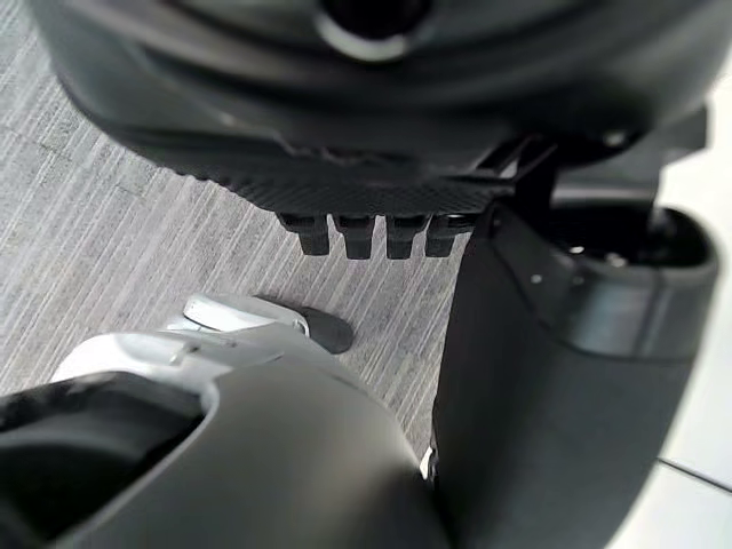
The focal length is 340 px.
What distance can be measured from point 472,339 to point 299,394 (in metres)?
0.046

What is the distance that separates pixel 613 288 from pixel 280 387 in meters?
0.071

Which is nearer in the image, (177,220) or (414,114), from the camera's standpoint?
(414,114)

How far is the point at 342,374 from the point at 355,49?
0.285ft

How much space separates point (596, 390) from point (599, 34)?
0.042 metres

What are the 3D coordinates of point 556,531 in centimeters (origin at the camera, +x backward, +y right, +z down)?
(-5.5, 2.8, 3.9)

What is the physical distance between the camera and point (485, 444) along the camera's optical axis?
58 mm

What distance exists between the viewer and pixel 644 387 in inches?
1.71

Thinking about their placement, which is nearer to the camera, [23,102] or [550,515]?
[550,515]

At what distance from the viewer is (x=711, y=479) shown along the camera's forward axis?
19.5cm

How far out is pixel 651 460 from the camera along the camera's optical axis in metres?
0.048

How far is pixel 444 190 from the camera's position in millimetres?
71

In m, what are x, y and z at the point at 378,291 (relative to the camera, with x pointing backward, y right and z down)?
(-0.600, -0.007, -0.003)

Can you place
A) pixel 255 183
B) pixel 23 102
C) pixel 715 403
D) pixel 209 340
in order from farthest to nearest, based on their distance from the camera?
pixel 23 102 > pixel 715 403 > pixel 209 340 > pixel 255 183

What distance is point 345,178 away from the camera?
0.064 metres

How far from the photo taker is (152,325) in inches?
21.90

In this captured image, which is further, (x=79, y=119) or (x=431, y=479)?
(x=79, y=119)

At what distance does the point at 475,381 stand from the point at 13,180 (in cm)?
79.2

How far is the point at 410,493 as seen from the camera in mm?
76

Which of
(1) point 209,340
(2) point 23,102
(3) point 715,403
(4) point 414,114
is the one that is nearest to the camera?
(4) point 414,114

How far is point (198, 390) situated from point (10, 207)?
732 mm

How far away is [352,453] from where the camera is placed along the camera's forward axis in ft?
0.247

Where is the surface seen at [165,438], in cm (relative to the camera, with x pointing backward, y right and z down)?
(-6.3, -4.0, 2.7)
